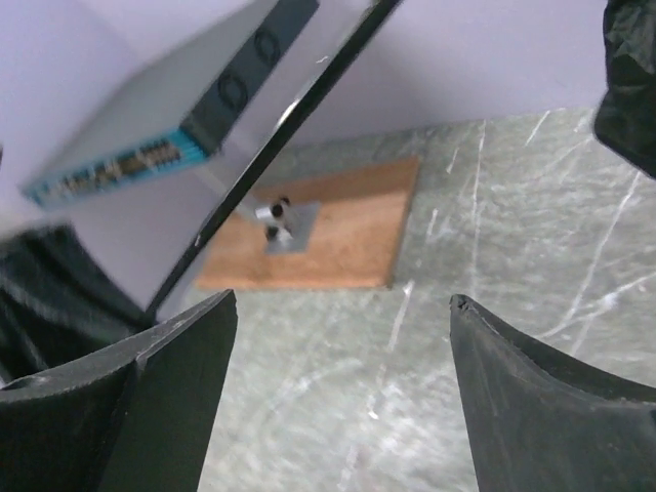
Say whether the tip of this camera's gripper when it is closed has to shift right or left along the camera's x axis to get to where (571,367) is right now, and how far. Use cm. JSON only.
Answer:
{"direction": "right", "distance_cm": 4.1}

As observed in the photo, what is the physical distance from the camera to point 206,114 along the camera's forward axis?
1.404 ft

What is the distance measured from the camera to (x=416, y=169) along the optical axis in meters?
0.676

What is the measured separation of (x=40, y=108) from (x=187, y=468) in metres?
0.816

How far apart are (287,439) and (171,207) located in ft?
1.775

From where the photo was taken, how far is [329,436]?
54.1cm

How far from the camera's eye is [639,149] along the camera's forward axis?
0.950 feet

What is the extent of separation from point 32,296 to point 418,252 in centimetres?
45.0

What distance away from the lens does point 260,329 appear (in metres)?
0.716

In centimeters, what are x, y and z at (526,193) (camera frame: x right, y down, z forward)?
(25.0, -6.6, 54.2)

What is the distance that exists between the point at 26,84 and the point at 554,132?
31.48 inches

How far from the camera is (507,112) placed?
2.049ft

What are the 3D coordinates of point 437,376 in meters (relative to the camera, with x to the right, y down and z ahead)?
(0.123, 0.147, 0.494)

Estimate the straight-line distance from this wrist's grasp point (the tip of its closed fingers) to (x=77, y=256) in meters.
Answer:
0.207

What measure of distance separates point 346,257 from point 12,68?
0.597 meters

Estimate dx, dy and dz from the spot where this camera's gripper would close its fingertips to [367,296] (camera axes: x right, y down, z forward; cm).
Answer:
(5.1, 5.2, 46.6)

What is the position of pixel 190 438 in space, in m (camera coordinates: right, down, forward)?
(-0.034, 0.048, 0.112)

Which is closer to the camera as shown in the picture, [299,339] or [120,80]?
[299,339]

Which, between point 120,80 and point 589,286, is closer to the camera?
point 589,286

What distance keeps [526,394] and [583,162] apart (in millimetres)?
532

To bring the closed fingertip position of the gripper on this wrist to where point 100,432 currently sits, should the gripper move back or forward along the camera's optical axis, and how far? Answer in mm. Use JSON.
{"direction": "back", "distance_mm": 74}

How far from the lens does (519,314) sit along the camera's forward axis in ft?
1.548

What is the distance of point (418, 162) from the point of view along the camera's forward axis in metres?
0.683

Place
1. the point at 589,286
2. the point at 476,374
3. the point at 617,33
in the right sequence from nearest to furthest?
the point at 476,374 < the point at 617,33 < the point at 589,286

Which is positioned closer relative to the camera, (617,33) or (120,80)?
(617,33)

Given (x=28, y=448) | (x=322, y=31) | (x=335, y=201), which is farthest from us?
(x=335, y=201)

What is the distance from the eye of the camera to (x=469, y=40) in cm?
54.7
